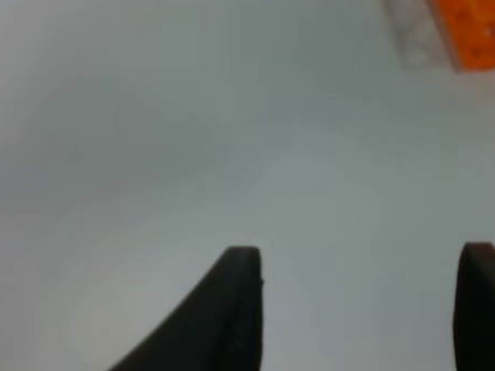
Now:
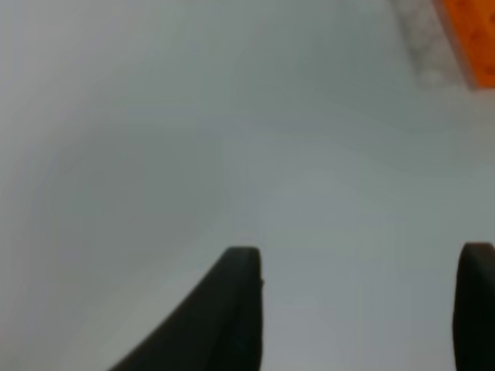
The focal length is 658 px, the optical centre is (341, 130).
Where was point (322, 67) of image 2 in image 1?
[305, 47]
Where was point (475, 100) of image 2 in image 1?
[460, 82]
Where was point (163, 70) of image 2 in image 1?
[140, 49]
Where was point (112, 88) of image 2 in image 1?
[87, 68]
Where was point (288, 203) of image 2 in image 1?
[272, 190]
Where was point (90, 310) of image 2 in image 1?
[71, 301]
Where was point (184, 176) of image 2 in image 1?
[164, 162]
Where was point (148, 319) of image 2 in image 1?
on the gripper
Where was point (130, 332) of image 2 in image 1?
on the gripper
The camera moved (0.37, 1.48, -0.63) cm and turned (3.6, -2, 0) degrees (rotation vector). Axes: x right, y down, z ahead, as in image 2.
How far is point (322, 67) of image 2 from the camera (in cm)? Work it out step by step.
Same point in image 1: (305, 47)
Lens distortion: small
With the camera's turn undone = (305, 47) rotated by (-3.6, 2, 0) degrees = (328, 89)
Parallax in y = 89 − 67 = 22 px
Pixels from centre = 89 − 130 = -41 px
Depth = (focal length × move down − pixels from centre × move ahead) ÷ parallax = (658 × 1.48 − (-41) × (-0.63)) ÷ 22 = (973.84 − 25.83) ÷ 22 = 948.01 ÷ 22 = 43.1 cm
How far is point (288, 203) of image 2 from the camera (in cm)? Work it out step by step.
Same point in image 1: (272, 190)
Lens distortion: small
With the camera's turn undone = (272, 190) rotated by (-3.6, 2, 0) degrees = (295, 232)
Parallax in y = 232 − 203 = 29 px
Pixels from centre = 232 − 130 = 102 px
Depth = (focal length × move down − pixels from centre × move ahead) ÷ parallax = (658 × 1.48 − 102 × (-0.63)) ÷ 29 = (973.84 − (-64.26)) ÷ 29 = 1038.1 ÷ 29 = 35.8 cm
